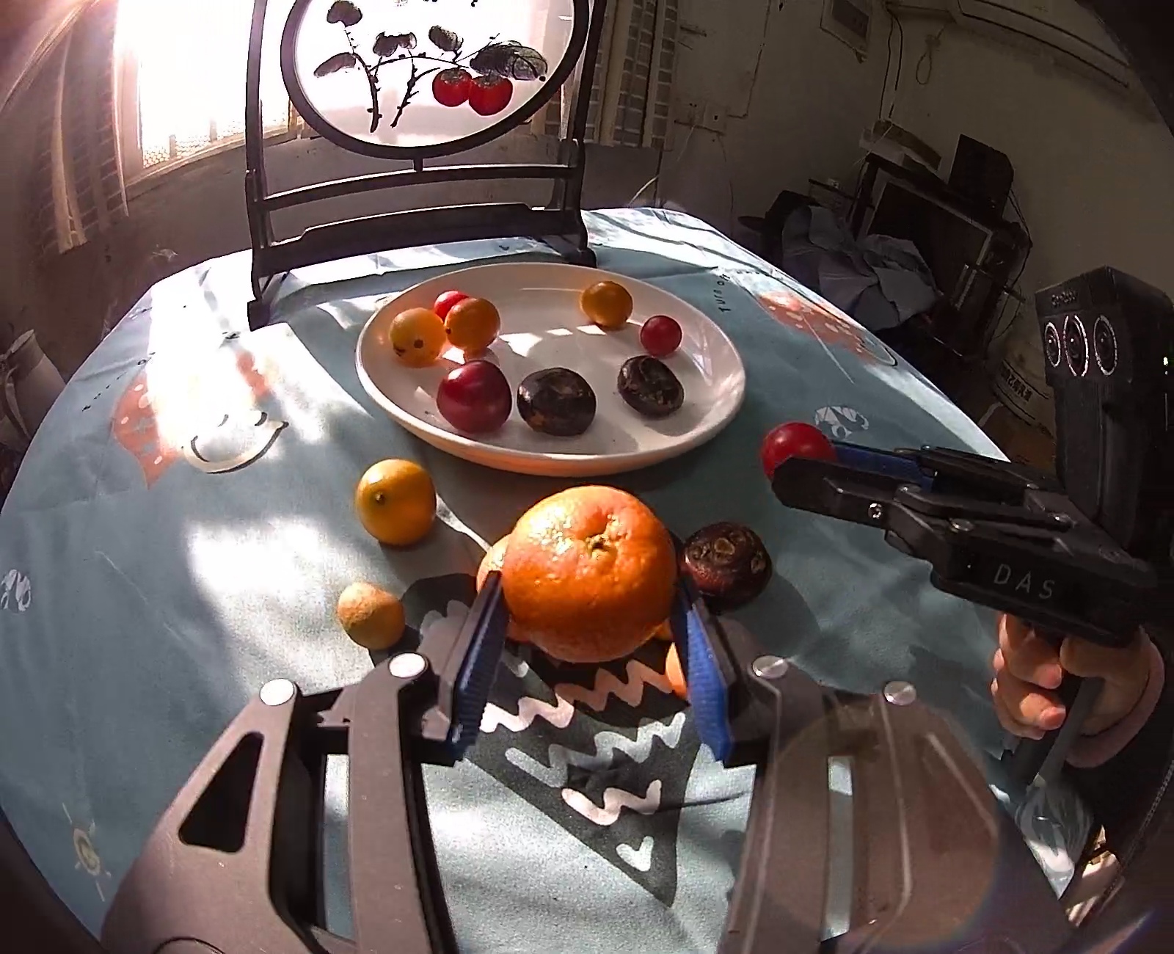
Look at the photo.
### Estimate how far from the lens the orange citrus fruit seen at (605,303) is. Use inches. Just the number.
13.3

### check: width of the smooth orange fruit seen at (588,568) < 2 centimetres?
no

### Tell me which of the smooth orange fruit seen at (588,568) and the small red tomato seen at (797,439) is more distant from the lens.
small red tomato

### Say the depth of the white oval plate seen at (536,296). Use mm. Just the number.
365

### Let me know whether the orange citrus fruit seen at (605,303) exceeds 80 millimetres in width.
no

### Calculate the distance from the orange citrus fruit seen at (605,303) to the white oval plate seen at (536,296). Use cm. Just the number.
6.6

